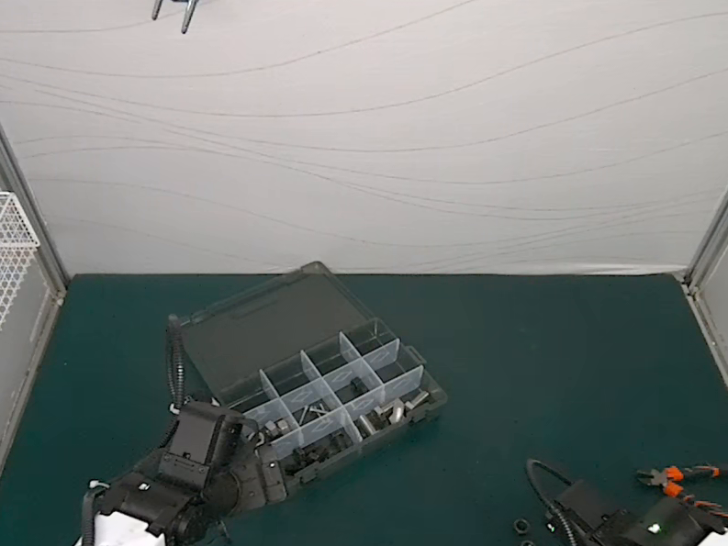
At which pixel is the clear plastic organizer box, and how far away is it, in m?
(311, 370), 1.055 m
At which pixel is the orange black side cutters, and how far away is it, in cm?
(669, 479), 96.8 cm
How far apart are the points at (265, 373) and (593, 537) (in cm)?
55.6
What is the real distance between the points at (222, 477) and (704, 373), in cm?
84.6
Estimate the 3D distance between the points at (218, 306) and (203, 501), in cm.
60.3
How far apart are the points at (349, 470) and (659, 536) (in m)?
0.486
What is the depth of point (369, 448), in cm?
99.6
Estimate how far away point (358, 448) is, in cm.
98.7
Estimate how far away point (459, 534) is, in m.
0.931
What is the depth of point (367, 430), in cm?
102.3
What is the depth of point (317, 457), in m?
0.979
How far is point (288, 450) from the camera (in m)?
0.989
